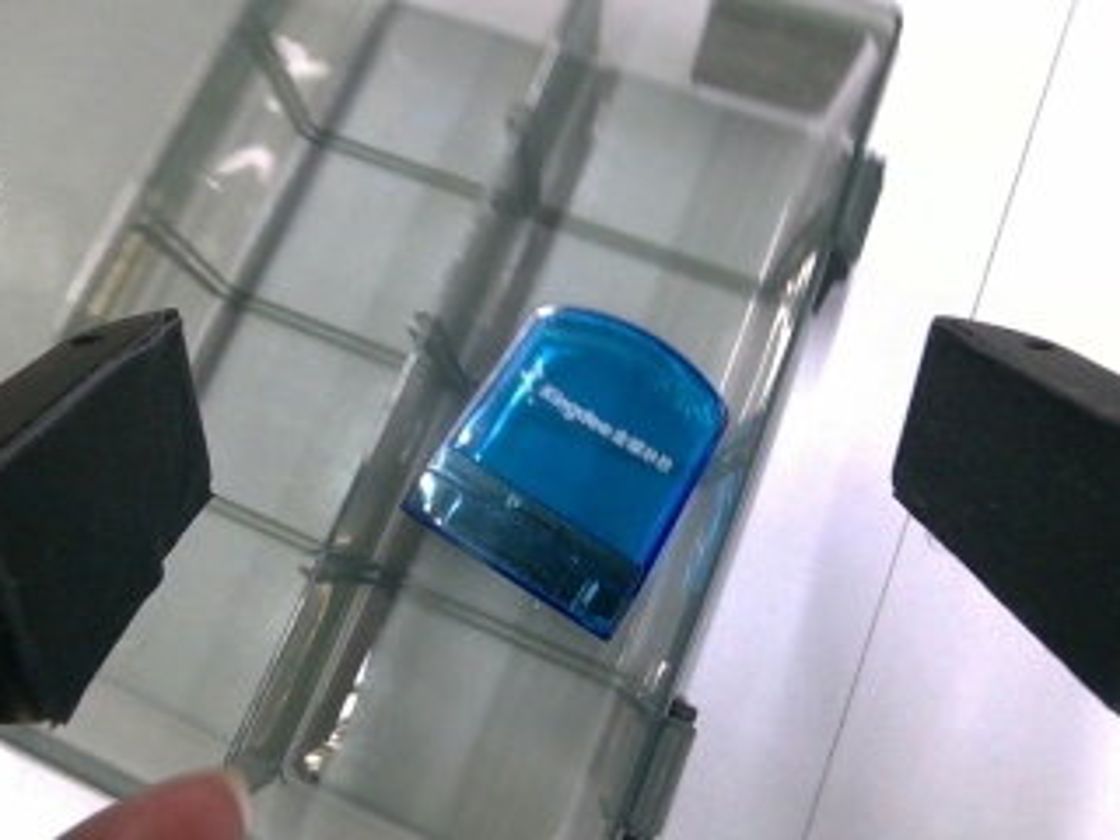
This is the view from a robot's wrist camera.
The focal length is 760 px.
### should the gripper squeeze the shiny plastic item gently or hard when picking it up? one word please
gently

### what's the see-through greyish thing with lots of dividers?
it's a clear plastic organizer box with compartments.

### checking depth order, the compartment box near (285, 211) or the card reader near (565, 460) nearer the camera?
The card reader.

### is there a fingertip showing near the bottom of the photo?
yes, a fingertip is poking in at the bottom left.

